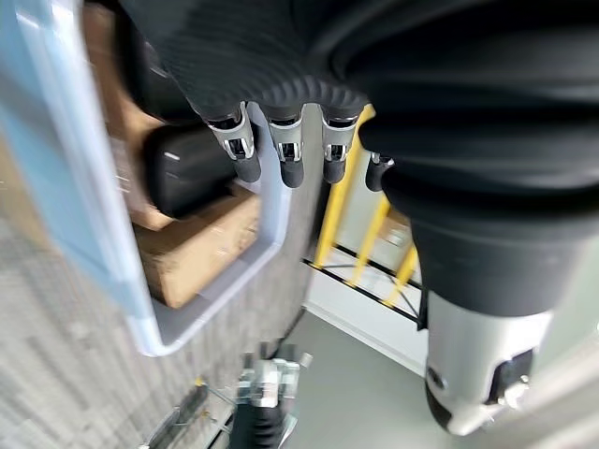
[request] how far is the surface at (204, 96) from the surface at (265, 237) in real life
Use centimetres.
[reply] 58.5 centimetres.
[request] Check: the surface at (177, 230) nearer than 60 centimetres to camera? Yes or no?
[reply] Yes.
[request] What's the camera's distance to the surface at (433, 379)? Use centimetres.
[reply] 8.5 centimetres.
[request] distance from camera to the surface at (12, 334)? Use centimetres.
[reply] 66.6 centimetres.
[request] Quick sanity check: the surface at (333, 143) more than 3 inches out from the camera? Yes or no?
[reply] Yes.
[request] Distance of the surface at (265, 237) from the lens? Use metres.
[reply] 0.669 metres.
